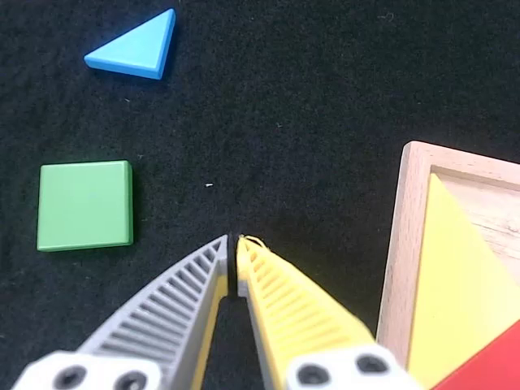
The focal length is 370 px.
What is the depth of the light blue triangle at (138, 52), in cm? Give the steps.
True size ≈ 2.5 cm
Edges: (127, 32), (153, 79)
Apparent size = sqrt((153 - 127)^2 + (79 - 32)^2) = 54 px
Depth = focal length * true size / apparent size = 370 * 2.5 / 54 = 17.1 cm
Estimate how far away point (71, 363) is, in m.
0.074
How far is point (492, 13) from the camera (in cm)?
19.4
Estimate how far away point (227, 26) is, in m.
0.184
